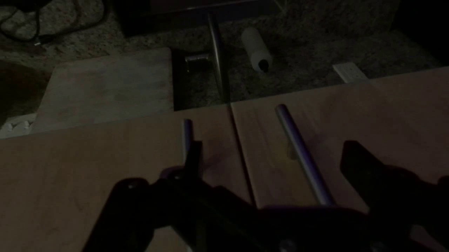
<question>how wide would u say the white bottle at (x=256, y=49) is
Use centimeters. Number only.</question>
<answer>5.9</answer>
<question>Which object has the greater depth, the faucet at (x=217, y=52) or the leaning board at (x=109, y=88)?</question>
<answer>leaning board</answer>
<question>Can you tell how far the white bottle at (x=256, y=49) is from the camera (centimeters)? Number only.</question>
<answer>75.6</answer>
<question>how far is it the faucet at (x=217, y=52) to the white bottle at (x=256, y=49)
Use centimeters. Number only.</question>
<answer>25.4</answer>
